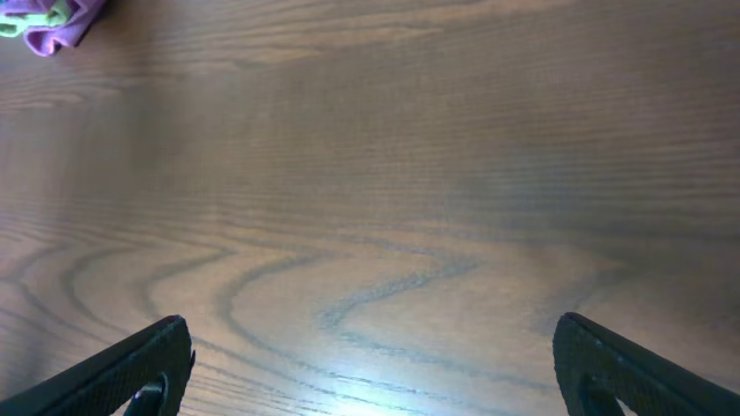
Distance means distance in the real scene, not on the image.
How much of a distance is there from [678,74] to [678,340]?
15.1cm

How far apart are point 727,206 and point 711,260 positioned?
0.099ft

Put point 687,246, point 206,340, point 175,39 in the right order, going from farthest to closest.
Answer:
point 175,39
point 206,340
point 687,246

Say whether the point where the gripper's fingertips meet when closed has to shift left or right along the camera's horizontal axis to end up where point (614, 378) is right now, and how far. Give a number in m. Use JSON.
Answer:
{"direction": "right", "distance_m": 0.046}

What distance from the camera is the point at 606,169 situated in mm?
219

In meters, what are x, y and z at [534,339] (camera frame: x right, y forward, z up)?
(0.095, 0.210, -0.075)

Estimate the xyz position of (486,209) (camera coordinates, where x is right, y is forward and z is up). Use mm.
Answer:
(76, 240, -2)

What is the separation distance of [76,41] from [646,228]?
0.66 metres

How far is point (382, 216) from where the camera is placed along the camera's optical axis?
266mm

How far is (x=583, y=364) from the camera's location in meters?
0.08

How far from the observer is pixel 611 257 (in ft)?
0.68

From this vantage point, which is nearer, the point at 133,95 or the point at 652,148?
the point at 652,148

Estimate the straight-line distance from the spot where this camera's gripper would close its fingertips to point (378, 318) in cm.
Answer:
15.7

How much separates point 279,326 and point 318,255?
59 mm

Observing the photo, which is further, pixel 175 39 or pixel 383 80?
pixel 175 39

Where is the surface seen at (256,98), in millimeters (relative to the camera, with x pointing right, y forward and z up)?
(-102, 346, 100)

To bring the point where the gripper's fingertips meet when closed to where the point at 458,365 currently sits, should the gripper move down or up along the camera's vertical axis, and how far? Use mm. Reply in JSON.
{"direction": "down", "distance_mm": 59}

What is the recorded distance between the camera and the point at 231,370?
0.28m

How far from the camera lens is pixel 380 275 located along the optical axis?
25.4 centimetres

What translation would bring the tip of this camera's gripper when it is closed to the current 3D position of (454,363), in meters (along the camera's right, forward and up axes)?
(0.053, 0.127, -0.058)

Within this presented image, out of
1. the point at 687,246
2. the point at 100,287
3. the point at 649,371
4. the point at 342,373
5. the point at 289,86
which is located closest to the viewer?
the point at 649,371

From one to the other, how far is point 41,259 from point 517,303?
0.48 metres

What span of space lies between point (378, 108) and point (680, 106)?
19.0 centimetres

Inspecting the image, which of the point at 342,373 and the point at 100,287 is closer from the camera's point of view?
the point at 342,373

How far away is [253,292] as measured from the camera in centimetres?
28.9

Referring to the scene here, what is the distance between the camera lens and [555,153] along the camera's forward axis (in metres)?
0.23

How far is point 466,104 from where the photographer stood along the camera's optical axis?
0.27 m
